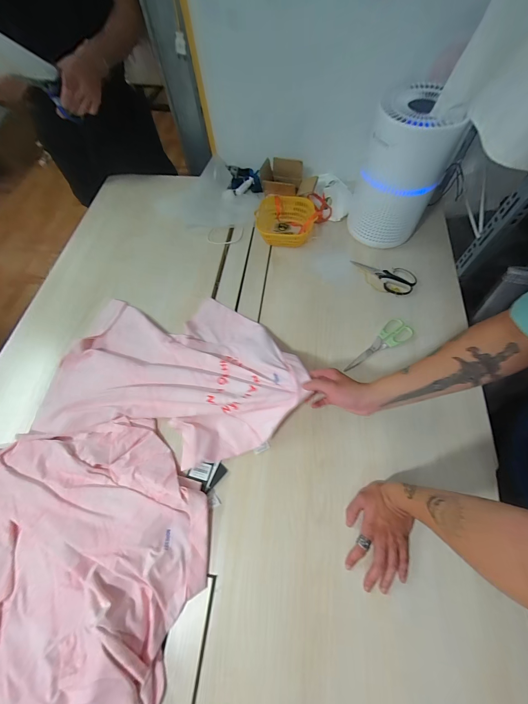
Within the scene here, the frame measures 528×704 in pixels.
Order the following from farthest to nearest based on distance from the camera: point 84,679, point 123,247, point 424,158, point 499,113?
point 123,247, point 424,158, point 499,113, point 84,679

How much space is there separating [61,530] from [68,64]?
3.344 feet

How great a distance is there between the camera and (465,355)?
0.412 m

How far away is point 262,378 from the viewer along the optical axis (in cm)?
57.2

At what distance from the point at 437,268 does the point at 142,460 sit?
3.471 ft

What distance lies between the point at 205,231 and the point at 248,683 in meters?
1.041

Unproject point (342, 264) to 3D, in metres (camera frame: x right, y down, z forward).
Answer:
(0.228, -0.256, 0.793)

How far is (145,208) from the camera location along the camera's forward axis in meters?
0.953

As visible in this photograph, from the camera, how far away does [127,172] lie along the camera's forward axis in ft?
3.334

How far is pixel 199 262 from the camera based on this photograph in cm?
88.0

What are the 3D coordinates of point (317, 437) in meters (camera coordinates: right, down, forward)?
(0.113, 0.180, 0.572)

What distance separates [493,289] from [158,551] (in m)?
1.032

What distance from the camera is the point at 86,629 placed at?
0.423 meters

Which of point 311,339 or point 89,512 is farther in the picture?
point 311,339

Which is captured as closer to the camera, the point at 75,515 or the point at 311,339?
the point at 75,515

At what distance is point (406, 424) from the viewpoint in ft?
1.833

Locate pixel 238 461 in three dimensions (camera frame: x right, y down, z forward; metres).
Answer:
(-0.052, 0.229, 0.566)

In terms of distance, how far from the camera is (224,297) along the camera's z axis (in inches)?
30.98

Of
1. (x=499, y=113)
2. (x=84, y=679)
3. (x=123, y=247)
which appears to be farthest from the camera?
(x=123, y=247)

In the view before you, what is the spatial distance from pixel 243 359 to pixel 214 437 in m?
0.181

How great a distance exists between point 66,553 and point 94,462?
0.485 ft

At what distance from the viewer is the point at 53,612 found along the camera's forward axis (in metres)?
0.439

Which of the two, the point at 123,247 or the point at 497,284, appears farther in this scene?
the point at 123,247
